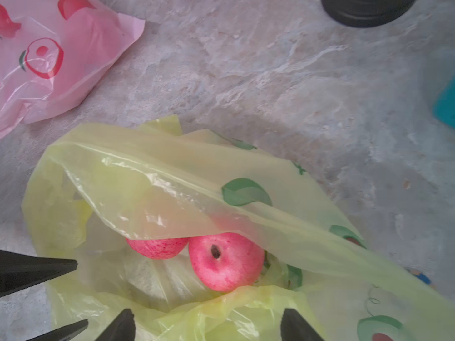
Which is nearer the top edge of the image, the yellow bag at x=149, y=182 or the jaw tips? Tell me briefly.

The yellow bag at x=149, y=182 is nearer the top of the image than the jaw tips.

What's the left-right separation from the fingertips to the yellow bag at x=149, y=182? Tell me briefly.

That's 3.9cm left.

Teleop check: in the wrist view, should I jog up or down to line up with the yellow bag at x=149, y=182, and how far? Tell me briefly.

Go 3.5cm up.

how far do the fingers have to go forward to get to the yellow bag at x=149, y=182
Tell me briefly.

Close to 6.1cm.

